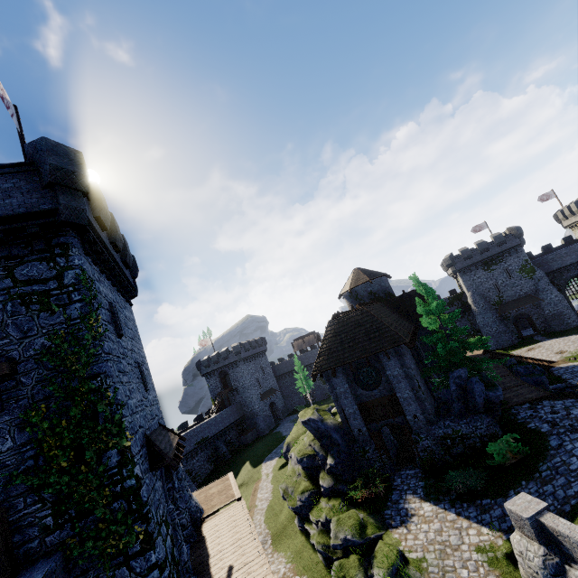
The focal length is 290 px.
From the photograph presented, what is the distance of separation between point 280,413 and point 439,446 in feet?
152

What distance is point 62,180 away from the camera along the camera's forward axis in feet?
34.6

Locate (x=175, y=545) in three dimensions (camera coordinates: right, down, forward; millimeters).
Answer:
(-4320, 9759, 11016)

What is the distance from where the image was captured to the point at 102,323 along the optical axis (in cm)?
1009

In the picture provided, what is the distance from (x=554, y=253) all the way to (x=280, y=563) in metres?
56.9

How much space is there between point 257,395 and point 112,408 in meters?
49.6

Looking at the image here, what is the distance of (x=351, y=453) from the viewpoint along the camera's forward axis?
64.7 ft

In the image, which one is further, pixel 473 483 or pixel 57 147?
pixel 473 483

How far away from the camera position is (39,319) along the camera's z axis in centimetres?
957

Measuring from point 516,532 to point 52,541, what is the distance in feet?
49.7

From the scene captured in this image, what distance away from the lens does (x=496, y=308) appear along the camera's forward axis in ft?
157

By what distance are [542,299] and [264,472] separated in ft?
158

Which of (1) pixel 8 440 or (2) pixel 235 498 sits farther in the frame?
(2) pixel 235 498

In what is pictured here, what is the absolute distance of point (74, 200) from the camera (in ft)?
35.4

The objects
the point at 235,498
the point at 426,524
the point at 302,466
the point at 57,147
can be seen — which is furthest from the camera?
the point at 302,466

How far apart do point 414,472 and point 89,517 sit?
1710 centimetres

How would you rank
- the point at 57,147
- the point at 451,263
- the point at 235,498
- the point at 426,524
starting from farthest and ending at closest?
the point at 451,263 → the point at 235,498 → the point at 426,524 → the point at 57,147

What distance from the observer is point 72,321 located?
983 centimetres

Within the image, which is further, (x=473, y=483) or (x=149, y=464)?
(x=473, y=483)

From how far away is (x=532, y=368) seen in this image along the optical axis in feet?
72.7

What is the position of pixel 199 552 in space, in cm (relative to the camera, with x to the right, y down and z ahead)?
(-403, 1181, 1297)

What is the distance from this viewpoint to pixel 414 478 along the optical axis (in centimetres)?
1730

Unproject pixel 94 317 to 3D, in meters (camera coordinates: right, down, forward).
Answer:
(-6.76, 0.99, 10.04)
